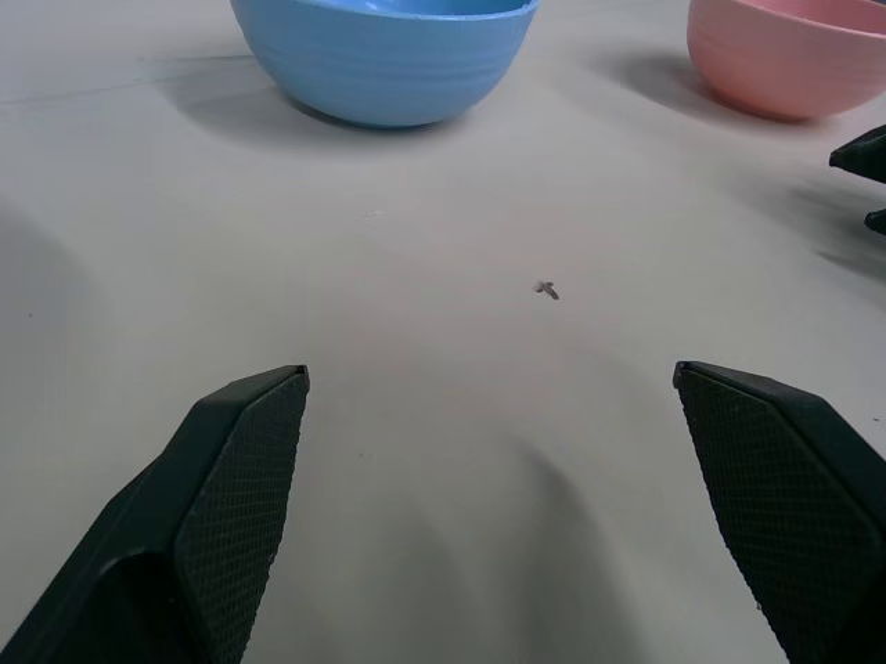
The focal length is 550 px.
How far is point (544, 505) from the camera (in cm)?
12.7
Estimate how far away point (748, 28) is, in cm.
28.0
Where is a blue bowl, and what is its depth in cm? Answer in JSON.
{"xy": [377, 62], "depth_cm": 20.2}
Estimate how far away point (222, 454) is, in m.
0.066
